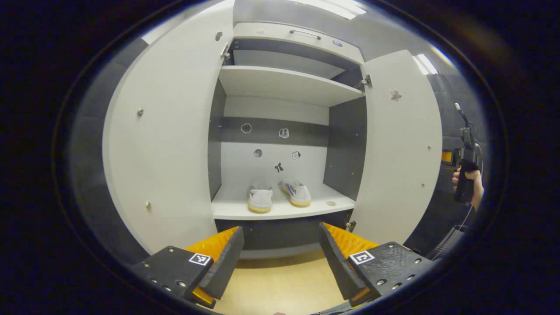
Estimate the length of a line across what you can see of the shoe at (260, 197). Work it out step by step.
Physical span ≈ 7.2 cm
Edge pixels: (248, 196), (271, 198)
Span in pixels = √((271 - 248)² + (198 - 196)²) = 23 px
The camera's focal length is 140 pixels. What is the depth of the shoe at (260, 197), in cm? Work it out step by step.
Distance from the camera = focal length × physical span / span in pixels = 140 × 7.2 / 23 = 43.8 cm
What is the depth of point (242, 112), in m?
0.617
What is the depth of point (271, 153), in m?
0.684
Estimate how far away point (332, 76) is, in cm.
57.9
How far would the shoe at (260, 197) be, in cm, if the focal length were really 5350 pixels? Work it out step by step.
Distance from the camera = focal length × physical span / span in pixels = 5350 × 7.2 / 23 = 1674.8 cm
